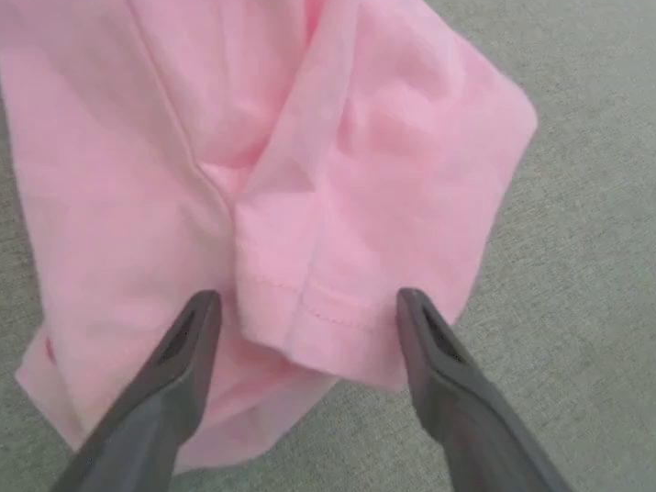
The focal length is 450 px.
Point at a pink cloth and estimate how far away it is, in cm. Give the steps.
Pixel: (277, 71)
Edge pixels: (24, 212), (495, 212)
Apparent span = 495 - 24 = 471 px
Physical span ~ 12.7 cm
Depth = focal length * physical span / apparent span = 450 * 12.7 / 471 = 12.1 cm
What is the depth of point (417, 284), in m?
0.118
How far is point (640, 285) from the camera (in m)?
0.214
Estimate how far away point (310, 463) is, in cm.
13.9
